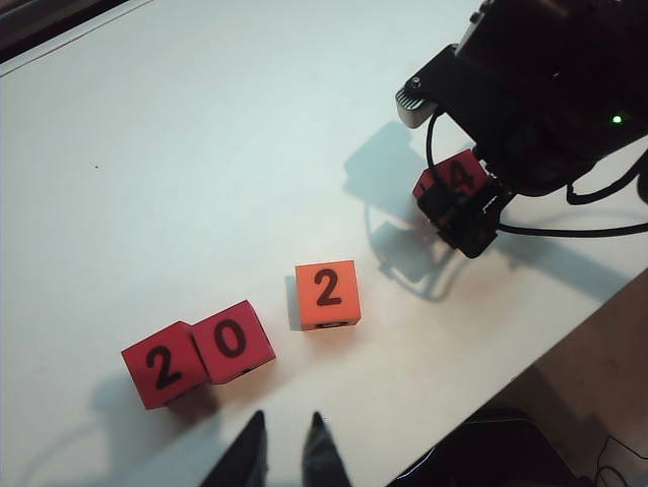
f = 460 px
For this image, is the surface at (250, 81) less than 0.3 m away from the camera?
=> no
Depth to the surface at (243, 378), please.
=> 0.416 m
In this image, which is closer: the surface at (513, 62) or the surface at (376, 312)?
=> the surface at (513, 62)
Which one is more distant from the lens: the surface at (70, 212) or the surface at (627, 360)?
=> the surface at (627, 360)
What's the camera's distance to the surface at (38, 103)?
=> 0.493 m
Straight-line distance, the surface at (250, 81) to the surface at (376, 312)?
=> 0.284 m
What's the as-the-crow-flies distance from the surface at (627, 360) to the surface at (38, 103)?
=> 1.347 m
